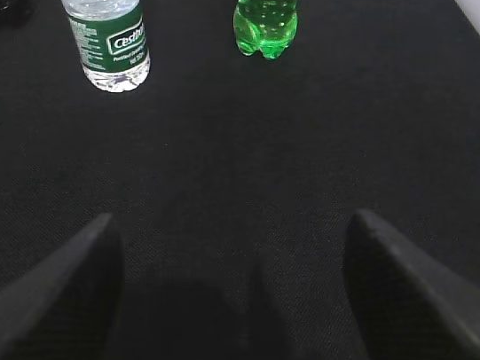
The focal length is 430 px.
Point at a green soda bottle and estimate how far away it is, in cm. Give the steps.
Location: (265, 20)
Opposite edges: (237, 5), (295, 9)
Size in the image = √((295 - 237)² + (9 - 5)²) = 58 px
Actual size ≈ 5.0 cm
Distance = focal length × actual size / size in the image = 430 × 5.0 / 58 = 37.1 cm
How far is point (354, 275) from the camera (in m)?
0.112
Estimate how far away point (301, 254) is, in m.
0.288
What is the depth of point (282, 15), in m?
0.372
